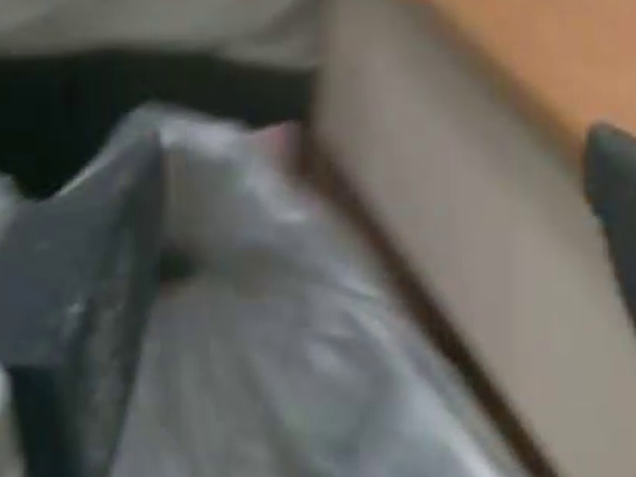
> Pick the farther one: the surface at 358,66 or the surface at 249,106.
Between the surface at 249,106 and the surface at 358,66, the one that lies farther from the camera is the surface at 249,106.
> i need the depth for the surface at 520,205
By my estimate, the surface at 520,205 is 18.0 in from the camera.
> Find the distance between the surface at 451,181 and the camera.
The distance from the camera to the surface at 451,181 is 20.4 in.
> how far away is the surface at 439,288 from the camera in this shot
The surface at 439,288 has a depth from the camera of 21.5 in.
> What's the z-distance of the surface at 559,468 from the camera?
The camera is separated from the surface at 559,468 by 18.3 in.
